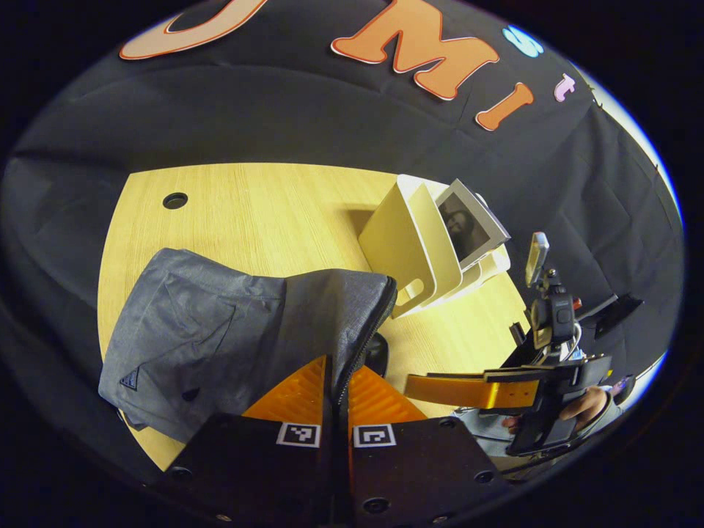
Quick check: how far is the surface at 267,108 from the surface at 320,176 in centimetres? around 27.2 cm
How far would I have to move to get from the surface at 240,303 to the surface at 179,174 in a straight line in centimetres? around 41.5 cm
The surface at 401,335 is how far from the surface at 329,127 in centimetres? around 55.9 cm
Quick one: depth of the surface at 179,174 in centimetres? around 41.2 cm
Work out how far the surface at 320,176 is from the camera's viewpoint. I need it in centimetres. around 60.8 cm
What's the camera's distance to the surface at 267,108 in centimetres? around 37.0 cm
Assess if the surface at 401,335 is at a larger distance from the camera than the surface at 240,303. yes
